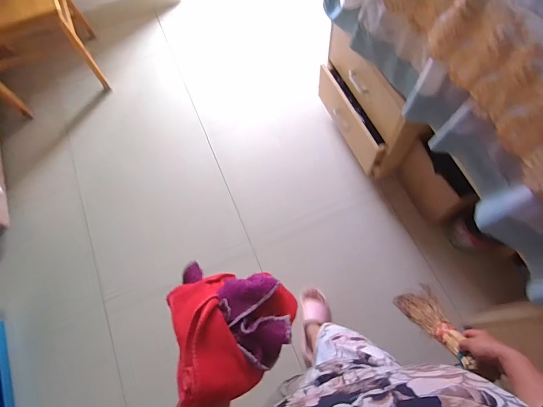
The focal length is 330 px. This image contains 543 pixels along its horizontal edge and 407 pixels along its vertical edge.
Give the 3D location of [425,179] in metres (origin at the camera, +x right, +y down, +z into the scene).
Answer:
(0.612, -0.095, 1.306)

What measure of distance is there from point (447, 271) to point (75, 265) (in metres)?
1.466

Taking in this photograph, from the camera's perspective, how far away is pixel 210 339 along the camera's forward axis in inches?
14.55

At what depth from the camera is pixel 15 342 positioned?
1252mm

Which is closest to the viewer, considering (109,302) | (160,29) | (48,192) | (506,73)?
(506,73)

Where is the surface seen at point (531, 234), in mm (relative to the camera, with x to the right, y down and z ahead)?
(549, 64, 686)

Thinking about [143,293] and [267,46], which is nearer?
[143,293]

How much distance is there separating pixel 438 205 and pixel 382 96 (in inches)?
19.55

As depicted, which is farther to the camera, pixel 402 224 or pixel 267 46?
pixel 267 46

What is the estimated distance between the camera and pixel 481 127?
0.729 metres

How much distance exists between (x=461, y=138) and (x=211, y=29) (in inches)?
64.36

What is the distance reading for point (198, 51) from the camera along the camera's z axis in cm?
189.0

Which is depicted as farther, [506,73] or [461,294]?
[461,294]

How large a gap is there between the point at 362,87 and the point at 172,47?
1.201 metres

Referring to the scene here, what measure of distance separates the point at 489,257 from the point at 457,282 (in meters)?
0.151

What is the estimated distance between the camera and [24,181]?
1.524m

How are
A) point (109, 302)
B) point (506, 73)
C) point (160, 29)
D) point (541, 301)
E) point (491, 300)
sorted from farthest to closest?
point (160, 29), point (109, 302), point (491, 300), point (541, 301), point (506, 73)

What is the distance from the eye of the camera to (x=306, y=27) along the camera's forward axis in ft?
6.242

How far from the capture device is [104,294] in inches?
52.56

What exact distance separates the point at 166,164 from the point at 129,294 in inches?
26.11

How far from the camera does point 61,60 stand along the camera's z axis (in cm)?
157.8

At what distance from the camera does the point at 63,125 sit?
1.654 m

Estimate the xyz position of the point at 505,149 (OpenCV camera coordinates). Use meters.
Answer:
(0.491, -0.113, 0.685)
